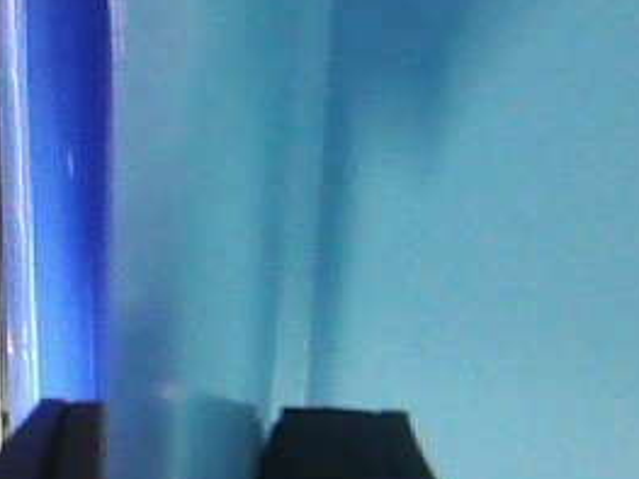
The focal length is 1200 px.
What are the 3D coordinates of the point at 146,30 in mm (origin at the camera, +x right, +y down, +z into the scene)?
(-13, -15, 87)

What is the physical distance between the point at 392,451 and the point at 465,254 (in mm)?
73

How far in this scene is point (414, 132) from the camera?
177 mm

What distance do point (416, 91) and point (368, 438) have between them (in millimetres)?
76

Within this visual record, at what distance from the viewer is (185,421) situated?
0.269ft

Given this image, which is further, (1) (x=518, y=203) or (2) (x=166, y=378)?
(1) (x=518, y=203)

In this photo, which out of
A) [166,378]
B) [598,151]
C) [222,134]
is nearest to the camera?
[166,378]

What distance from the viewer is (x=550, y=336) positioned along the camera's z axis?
0.18 m

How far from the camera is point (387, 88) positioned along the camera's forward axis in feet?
0.58

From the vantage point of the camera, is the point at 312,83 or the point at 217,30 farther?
the point at 312,83

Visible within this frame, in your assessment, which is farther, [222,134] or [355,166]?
[355,166]

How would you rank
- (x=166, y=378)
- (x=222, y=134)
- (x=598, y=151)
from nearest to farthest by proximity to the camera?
(x=166, y=378) < (x=222, y=134) < (x=598, y=151)

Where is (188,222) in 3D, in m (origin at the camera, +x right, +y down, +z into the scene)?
(-0.010, -0.001, 0.090)

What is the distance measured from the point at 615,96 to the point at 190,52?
8.7 centimetres

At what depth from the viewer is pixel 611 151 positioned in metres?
0.17

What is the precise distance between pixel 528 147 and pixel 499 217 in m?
0.01

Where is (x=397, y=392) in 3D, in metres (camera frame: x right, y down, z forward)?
(0.012, 0.024, 0.193)

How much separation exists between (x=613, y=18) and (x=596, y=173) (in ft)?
0.07

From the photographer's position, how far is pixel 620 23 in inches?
6.42

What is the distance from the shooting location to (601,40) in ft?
0.54

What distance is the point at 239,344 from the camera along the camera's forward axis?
0.377ft

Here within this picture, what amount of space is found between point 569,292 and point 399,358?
30mm

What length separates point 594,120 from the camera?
0.17 metres
